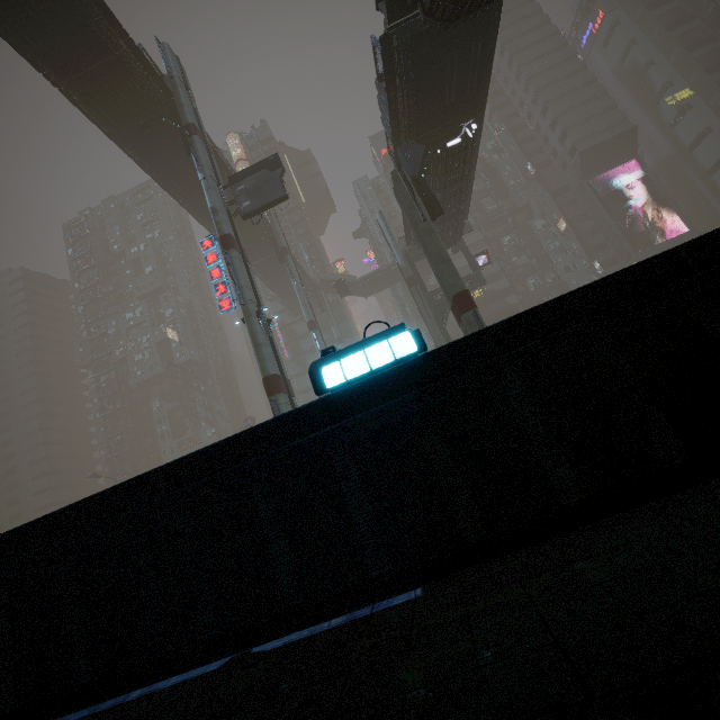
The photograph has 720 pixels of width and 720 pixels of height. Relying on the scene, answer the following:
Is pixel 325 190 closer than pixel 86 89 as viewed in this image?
No

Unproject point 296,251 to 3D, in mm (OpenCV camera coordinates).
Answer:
(-11675, -19941, 66125)

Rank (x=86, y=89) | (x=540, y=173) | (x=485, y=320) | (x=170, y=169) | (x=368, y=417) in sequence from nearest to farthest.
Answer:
(x=368, y=417)
(x=86, y=89)
(x=170, y=169)
(x=485, y=320)
(x=540, y=173)

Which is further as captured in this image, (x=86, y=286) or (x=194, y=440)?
(x=86, y=286)

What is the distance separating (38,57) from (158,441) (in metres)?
58.6

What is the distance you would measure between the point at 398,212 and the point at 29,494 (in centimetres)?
8754

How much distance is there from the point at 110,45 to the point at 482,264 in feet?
104

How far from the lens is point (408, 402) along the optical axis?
361 cm

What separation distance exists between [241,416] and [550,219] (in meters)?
65.5

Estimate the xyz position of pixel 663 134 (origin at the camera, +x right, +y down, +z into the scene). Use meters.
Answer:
(60.95, -45.35, 72.38)

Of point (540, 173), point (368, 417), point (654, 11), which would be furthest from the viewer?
point (654, 11)

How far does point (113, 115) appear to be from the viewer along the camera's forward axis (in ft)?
81.6

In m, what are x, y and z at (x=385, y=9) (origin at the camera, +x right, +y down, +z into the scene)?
(1.08, -14.97, 15.38)

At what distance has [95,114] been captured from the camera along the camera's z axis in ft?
80.4

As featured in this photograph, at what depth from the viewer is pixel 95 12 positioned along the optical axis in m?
20.3

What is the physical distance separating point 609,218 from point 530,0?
4371cm

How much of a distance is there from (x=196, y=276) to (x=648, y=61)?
101 m

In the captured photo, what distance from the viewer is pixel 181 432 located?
6719 cm

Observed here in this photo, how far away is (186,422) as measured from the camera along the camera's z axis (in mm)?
67438

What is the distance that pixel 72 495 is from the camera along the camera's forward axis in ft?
235

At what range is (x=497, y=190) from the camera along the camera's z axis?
65375mm

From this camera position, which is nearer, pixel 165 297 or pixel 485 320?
pixel 485 320

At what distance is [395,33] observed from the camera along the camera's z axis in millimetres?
15773
